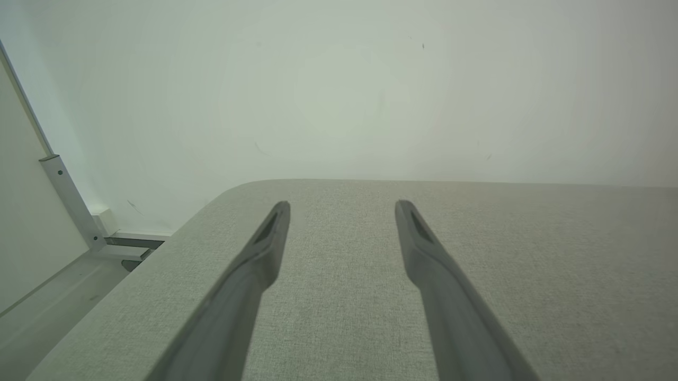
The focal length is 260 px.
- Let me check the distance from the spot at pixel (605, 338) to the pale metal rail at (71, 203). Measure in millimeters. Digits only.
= 1175
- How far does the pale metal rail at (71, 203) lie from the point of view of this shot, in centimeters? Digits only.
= 75.3
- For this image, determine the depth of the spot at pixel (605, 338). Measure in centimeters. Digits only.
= 20.5
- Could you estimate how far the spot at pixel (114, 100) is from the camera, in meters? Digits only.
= 0.685
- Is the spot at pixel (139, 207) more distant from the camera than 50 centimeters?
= Yes
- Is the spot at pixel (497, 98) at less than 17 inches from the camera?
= No
